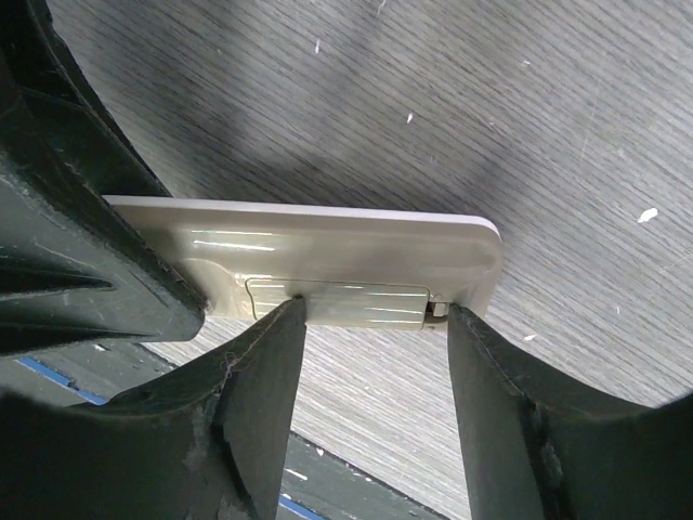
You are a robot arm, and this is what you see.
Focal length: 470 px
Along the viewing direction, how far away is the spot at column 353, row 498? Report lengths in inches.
10.5 inches or so.
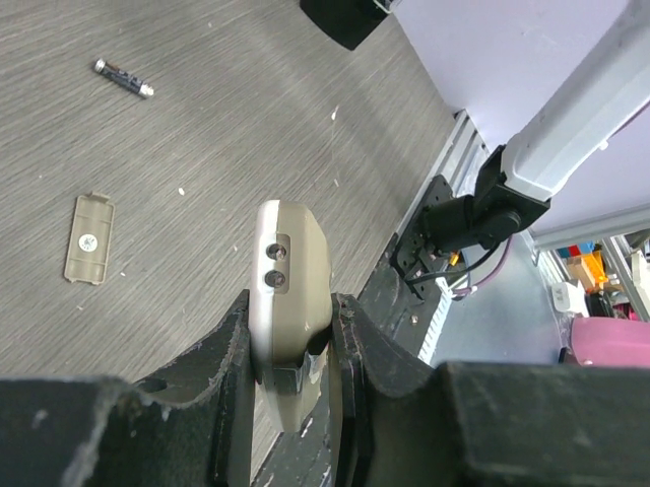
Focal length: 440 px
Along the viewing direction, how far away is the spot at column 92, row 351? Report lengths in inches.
10.3 inches or so.
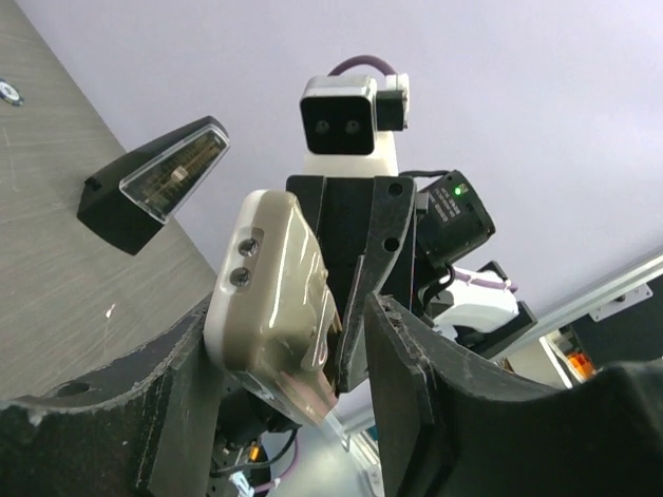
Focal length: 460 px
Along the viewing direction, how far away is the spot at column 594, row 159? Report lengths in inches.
29.5 inches or so.
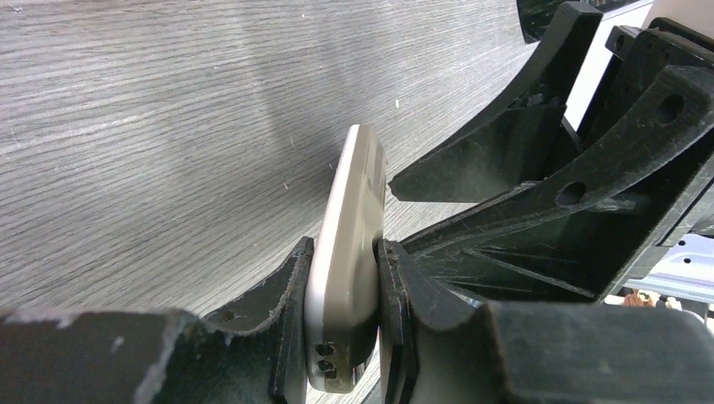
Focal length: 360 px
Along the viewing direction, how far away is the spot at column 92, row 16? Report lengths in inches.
4.5 inches or so.
